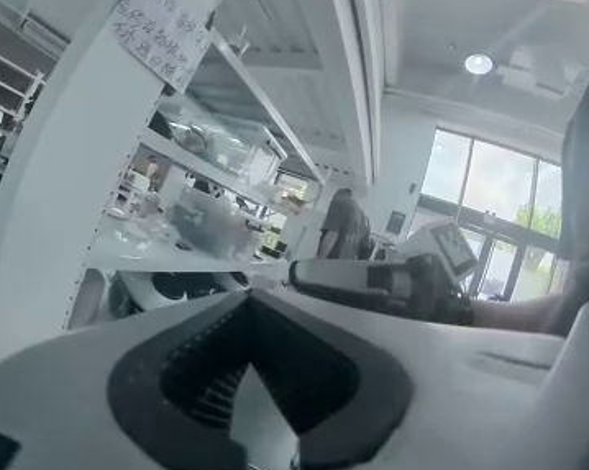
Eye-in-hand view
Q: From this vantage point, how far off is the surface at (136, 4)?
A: 31.0 cm
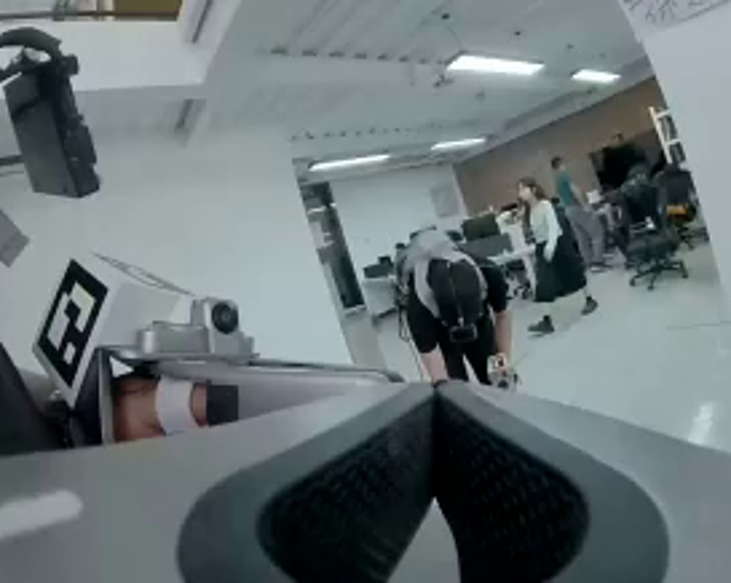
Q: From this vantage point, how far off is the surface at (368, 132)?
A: 453.0 cm
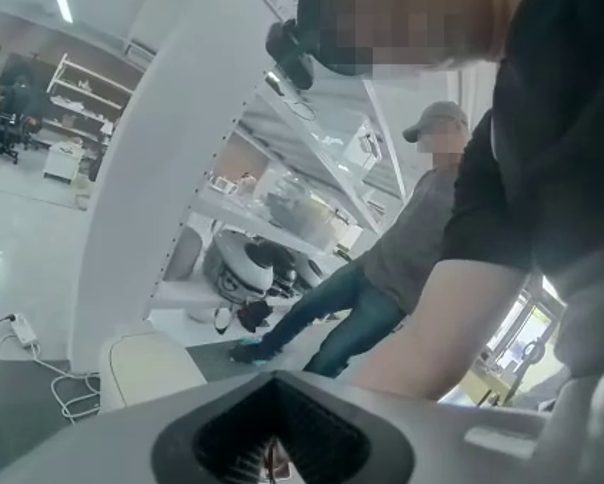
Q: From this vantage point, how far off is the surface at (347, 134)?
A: 112.1 cm
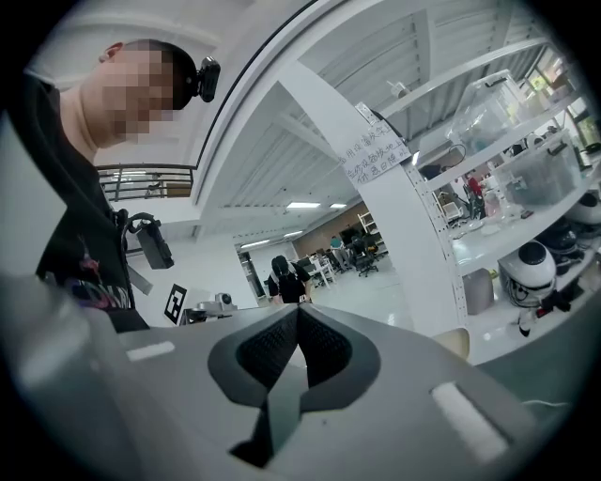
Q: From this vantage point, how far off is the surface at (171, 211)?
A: 185.4 cm
